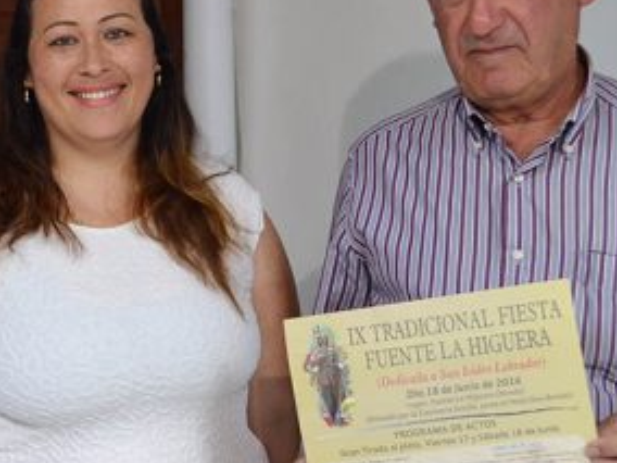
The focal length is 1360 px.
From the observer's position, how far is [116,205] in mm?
1728

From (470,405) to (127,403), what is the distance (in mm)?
442

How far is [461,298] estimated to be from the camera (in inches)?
52.7

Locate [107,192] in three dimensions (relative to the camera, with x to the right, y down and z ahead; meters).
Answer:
(-0.26, -0.05, 1.74)

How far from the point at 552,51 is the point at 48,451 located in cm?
74

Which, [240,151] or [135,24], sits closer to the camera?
[135,24]

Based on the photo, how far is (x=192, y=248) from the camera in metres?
1.68

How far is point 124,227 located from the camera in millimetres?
1692

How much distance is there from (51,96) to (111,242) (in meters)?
0.20

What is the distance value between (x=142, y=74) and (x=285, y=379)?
438 millimetres

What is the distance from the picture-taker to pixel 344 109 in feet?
10.3

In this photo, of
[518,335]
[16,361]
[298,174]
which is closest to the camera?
[518,335]

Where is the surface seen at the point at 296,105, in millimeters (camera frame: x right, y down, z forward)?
(-30, -300, 3258)

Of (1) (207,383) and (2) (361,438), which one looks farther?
(1) (207,383)

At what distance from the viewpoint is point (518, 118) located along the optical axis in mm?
1630

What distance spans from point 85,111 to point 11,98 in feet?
0.47

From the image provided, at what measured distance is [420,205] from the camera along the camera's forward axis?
1649 mm

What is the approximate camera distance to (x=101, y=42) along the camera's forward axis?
1700 millimetres

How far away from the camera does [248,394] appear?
1.78m

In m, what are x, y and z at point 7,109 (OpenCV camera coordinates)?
(-0.40, -0.16, 1.76)

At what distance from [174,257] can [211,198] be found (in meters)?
0.11

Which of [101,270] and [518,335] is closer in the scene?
[518,335]

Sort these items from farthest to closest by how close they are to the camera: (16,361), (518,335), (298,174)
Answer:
1. (298,174)
2. (16,361)
3. (518,335)
